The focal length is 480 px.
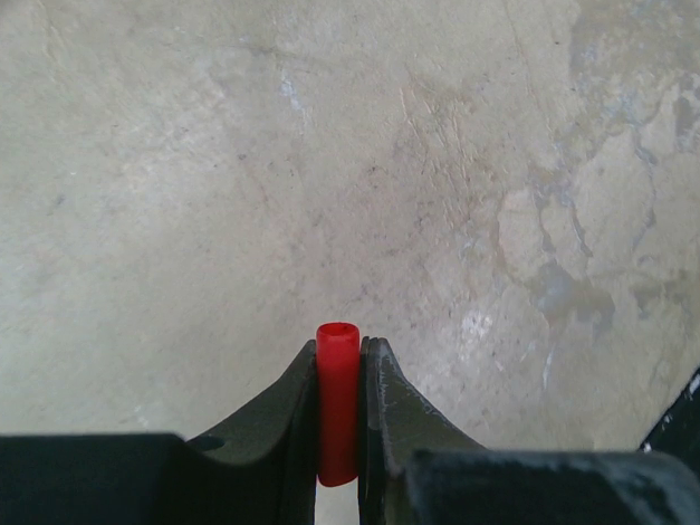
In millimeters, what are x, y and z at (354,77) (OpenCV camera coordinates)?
(2, -84, 218)

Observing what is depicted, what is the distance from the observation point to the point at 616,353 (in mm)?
226

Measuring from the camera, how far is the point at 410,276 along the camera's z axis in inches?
8.35

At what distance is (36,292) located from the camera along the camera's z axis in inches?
7.34

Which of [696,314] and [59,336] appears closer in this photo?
[59,336]

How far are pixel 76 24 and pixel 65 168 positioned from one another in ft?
0.197

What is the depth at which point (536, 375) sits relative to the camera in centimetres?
21.7

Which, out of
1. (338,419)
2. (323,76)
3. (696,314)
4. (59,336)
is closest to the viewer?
(338,419)

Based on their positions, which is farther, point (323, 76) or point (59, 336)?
point (323, 76)

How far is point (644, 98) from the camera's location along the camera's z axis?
245 millimetres

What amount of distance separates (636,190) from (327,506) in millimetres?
212

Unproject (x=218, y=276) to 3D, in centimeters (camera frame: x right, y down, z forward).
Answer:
(-5.3, 0.6, 19.8)

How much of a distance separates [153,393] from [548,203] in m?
0.194

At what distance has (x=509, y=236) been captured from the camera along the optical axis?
223 millimetres

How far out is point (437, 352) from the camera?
210 millimetres

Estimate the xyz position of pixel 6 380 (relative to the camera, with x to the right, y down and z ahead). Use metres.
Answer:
(-0.126, 0.043, 0.181)

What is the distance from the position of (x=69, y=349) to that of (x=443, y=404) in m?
0.152

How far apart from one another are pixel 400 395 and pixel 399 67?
0.560ft

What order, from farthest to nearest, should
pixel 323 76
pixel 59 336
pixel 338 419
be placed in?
pixel 323 76 → pixel 59 336 → pixel 338 419

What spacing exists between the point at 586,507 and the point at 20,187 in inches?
8.57

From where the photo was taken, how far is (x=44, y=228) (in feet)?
0.621

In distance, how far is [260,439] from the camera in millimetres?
76

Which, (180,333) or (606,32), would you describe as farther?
(606,32)
